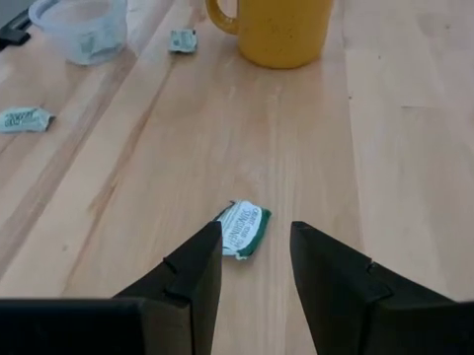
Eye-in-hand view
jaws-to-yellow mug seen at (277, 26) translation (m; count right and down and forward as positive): (0.042, -0.087, 0.246)
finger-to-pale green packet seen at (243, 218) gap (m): 0.116
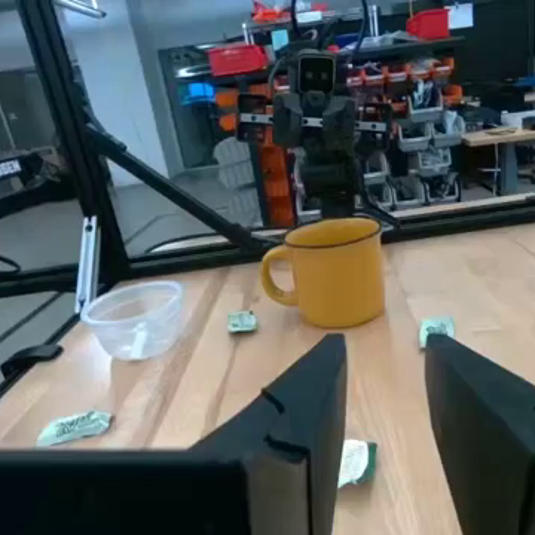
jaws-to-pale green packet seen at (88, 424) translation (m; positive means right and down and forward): (-0.217, 0.204, 0.235)
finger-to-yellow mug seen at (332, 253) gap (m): 0.368
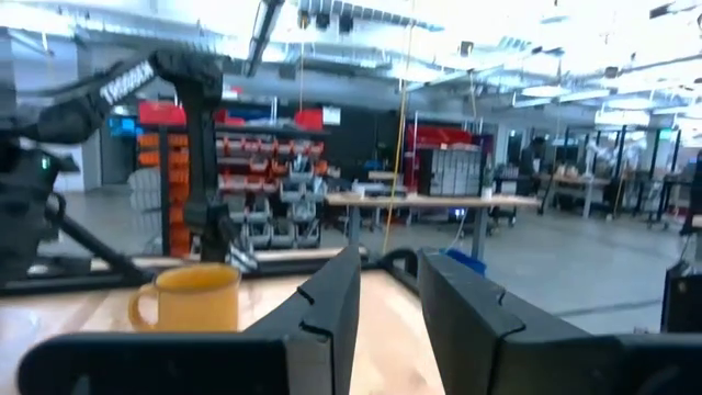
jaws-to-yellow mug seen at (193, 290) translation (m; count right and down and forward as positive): (-0.203, 0.196, 0.268)
